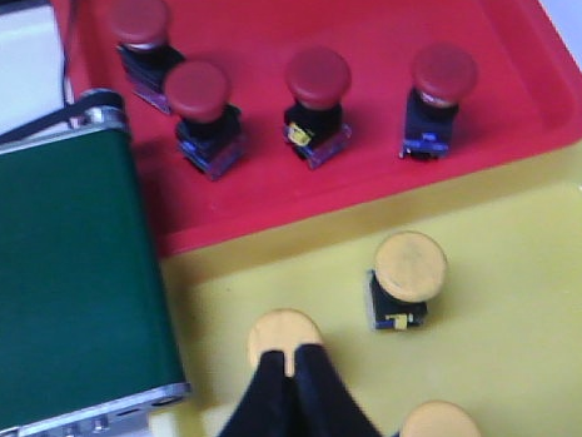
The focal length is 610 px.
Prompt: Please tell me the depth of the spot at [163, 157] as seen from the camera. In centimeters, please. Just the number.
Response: 41.8

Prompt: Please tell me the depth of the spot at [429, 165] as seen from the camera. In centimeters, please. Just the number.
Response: 38.4

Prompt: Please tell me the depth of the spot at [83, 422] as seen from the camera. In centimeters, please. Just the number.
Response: 29.0

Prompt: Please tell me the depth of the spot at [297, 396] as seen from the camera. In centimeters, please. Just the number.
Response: 9.3

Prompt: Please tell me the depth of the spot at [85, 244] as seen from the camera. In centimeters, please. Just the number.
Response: 32.2

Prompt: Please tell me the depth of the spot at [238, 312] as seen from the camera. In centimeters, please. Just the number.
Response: 37.7

